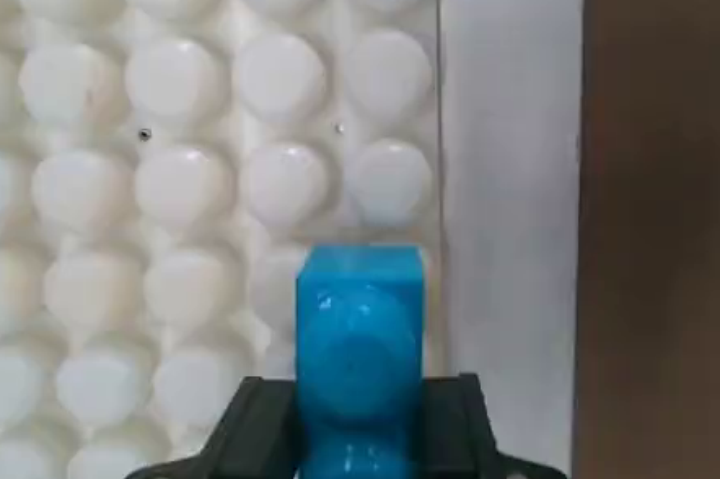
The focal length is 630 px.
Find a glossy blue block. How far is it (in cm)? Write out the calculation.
Pixel: (360, 294)
Edges: (302, 418), (411, 418)
Size in pixels = 411 - 302 = 109 px
True size ≈ 2.2 cm
Depth = focal length · true size / size in pixels = 630 · 2.2 / 109 = 12.7 cm
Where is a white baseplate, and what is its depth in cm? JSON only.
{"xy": [155, 20], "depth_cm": 18.7}
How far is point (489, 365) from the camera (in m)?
0.220
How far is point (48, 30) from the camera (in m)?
0.190
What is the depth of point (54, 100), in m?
0.183
